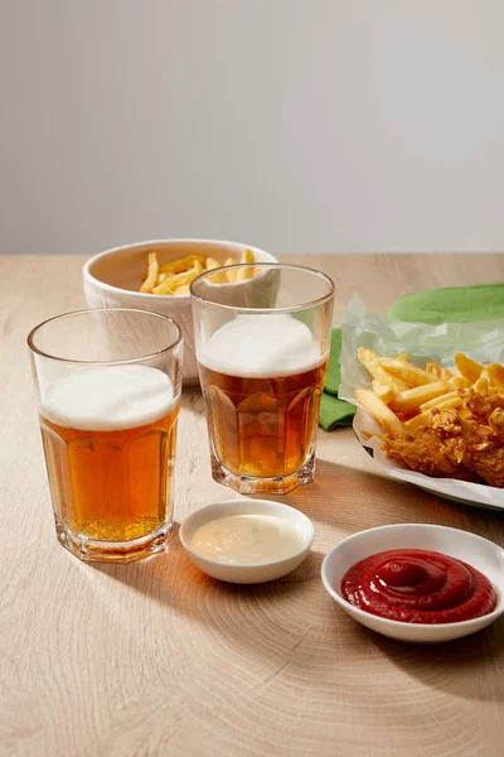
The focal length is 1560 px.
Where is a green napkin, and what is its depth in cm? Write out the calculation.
Pixel: (330, 391)
Opposite edges: (334, 328), (334, 428)
Apparent size = 428 - 328 = 100 px
Actual size ~ 7.0 cm
Distance = focal length * actual size / apparent size = 1560 * 7.0 / 100 = 109.2 cm
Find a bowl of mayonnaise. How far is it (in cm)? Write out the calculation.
Pixel: (247, 540)
Opposite edges: (180, 540), (313, 539)
Apparent size = sqrt((313 - 180)**2 + (540 - 539)**2) = 133 px
Actual size ~ 7.7 cm
Distance = focal length * actual size / apparent size = 1560 * 7.7 / 133 = 90.3 cm
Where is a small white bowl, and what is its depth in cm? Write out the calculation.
Pixel: (131, 269)
Opposite edges: (83, 284), (277, 261)
Apparent size = sqrt((277 - 83)**2 + (284 - 261)**2) = 195 px
Actual size ~ 14.8 cm
Distance = focal length * actual size / apparent size = 1560 * 14.8 / 195 = 118.4 cm
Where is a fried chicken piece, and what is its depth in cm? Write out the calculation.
Pixel: (426, 456)
Opposite edges: (386, 438), (479, 478)
Apparent size = sqrt((479 - 386)**2 + (478 - 438)**2) = 101 px
Actual size ~ 6.3 cm
Distance = focal length * actual size / apparent size = 1560 * 6.3 / 101 = 97.3 cm
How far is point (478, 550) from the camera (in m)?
0.890
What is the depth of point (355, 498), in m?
0.990
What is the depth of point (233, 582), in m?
0.886
